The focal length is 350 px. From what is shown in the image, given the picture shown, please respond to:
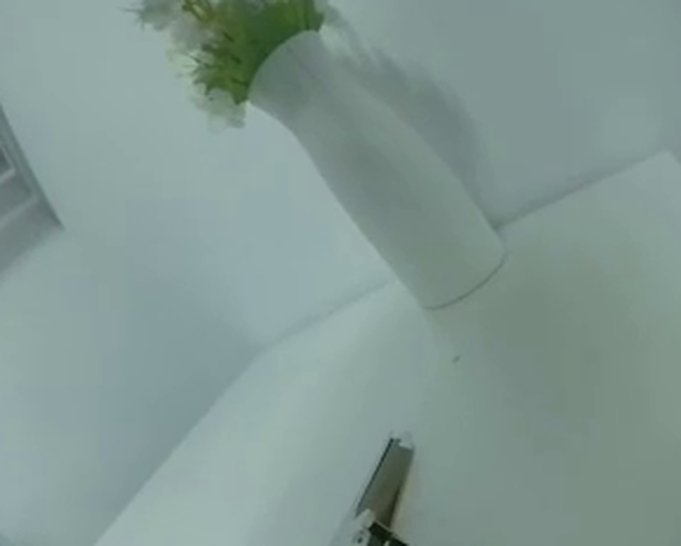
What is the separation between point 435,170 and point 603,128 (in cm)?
15.1

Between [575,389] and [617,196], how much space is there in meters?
0.184

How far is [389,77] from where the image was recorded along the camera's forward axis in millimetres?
337

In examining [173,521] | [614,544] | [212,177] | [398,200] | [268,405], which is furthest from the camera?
[212,177]

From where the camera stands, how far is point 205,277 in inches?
30.88

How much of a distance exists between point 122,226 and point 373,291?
0.759 meters

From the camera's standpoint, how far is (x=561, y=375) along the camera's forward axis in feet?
0.487

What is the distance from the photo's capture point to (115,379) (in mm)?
1070

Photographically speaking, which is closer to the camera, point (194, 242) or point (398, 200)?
point (398, 200)

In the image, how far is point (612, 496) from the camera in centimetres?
8.6

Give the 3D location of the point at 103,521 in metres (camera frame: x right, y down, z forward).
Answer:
(-0.816, 0.793, 0.830)

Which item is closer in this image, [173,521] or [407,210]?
[407,210]

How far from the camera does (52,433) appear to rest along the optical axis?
879 millimetres

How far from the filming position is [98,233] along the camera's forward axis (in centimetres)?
101.7

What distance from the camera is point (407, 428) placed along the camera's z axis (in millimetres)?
198

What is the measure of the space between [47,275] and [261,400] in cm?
117.8

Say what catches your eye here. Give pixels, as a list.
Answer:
- clip (368, 514)

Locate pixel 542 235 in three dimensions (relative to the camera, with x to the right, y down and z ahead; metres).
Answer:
(0.162, -0.036, 0.272)
